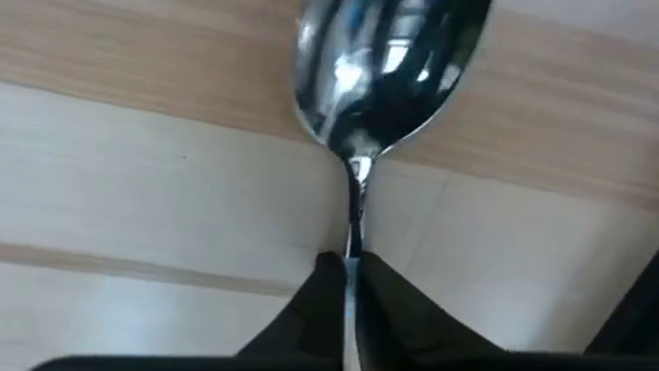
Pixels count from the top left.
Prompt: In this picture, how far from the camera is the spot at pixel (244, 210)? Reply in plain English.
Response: I'd estimate 0.11 m.

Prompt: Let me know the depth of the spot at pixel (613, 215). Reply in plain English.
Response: I'd estimate 0.14 m.

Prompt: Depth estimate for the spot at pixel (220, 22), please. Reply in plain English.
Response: Depth: 0.09 m.

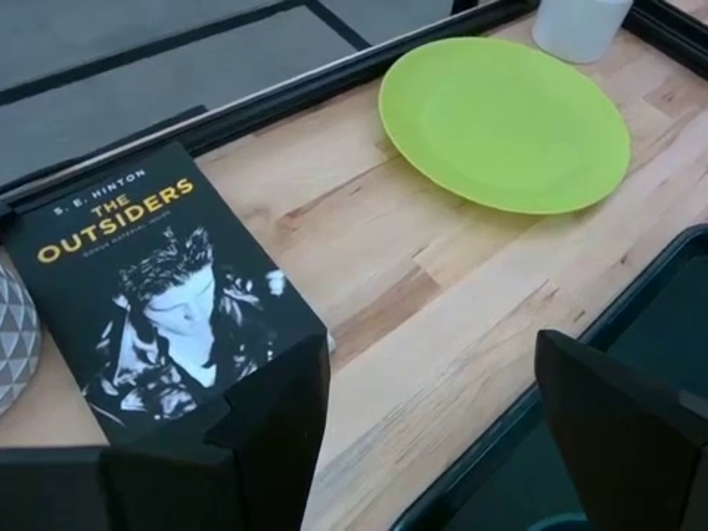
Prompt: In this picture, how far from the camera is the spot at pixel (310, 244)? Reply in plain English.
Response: I'd estimate 0.39 m.

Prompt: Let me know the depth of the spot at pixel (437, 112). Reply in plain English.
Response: I'd estimate 0.49 m.

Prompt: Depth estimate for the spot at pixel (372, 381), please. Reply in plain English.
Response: Depth: 0.33 m.

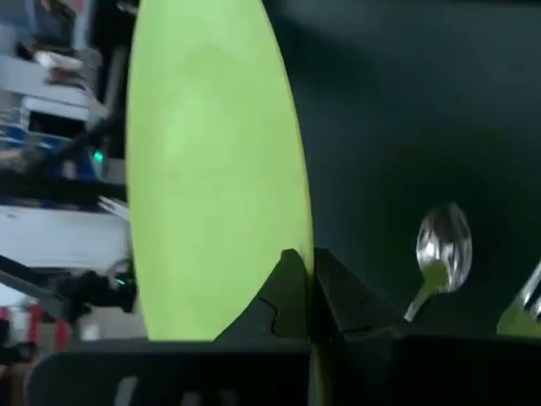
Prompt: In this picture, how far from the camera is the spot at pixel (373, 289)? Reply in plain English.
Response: I'd estimate 0.27 m.

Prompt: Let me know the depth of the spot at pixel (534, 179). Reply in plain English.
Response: I'd estimate 0.19 m.

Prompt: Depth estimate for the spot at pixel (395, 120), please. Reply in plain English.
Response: Depth: 0.27 m.

